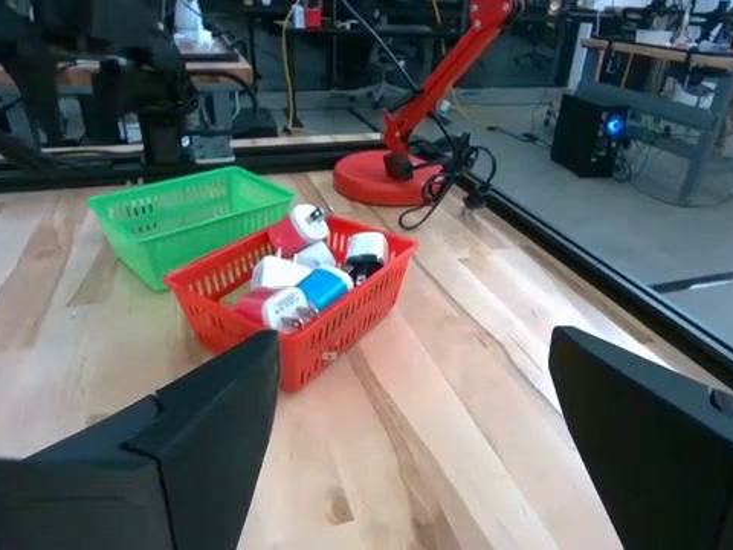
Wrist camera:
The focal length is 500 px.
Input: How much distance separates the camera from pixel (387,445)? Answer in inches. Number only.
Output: 11.3
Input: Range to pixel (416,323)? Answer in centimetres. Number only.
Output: 39.0
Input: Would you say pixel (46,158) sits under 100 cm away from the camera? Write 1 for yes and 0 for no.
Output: 1
